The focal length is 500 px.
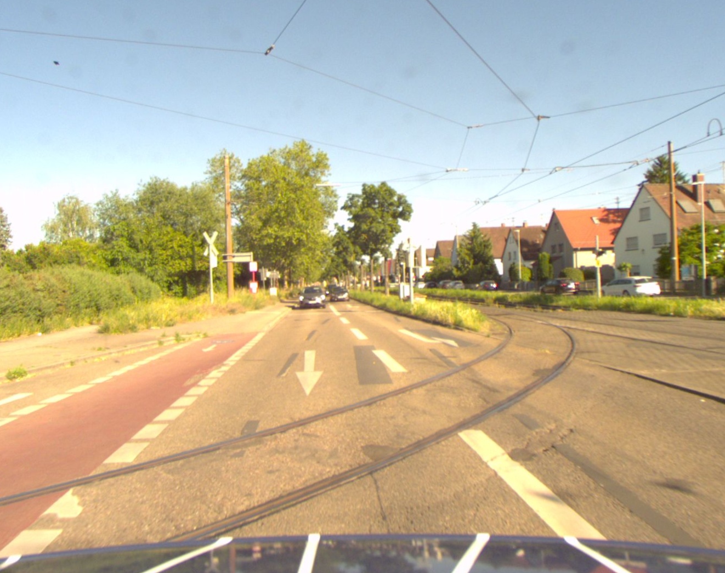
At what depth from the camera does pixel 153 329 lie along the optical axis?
1742 centimetres

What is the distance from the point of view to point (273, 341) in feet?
49.1

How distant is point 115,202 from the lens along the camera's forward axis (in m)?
36.7

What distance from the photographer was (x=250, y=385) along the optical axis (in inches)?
327

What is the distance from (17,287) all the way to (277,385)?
12.3 metres

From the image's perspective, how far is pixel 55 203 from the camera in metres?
47.8

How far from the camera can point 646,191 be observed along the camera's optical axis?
162ft

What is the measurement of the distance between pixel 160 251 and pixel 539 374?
32.7 meters

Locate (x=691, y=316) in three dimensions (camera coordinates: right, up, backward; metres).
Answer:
(11.13, -1.01, -18.38)

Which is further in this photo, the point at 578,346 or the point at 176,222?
the point at 176,222

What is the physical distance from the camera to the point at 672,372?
8.72m

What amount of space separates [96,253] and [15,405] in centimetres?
3103

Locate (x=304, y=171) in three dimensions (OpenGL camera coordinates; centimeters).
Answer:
(-699, 1308, -5653)

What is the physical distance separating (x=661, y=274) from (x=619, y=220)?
26071mm

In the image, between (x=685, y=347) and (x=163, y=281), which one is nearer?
(x=685, y=347)

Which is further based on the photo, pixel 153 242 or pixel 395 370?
pixel 153 242

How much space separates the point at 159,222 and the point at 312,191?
2015 centimetres

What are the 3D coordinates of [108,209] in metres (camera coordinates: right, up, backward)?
(-19.44, 5.89, -36.09)

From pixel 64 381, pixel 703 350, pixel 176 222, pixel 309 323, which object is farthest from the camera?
pixel 176 222

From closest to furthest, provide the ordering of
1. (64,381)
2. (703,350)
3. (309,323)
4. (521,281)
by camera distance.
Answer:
(64,381) < (703,350) < (309,323) < (521,281)

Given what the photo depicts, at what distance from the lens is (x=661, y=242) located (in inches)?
1893

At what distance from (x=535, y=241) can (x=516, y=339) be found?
222 ft

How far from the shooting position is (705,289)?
110 feet
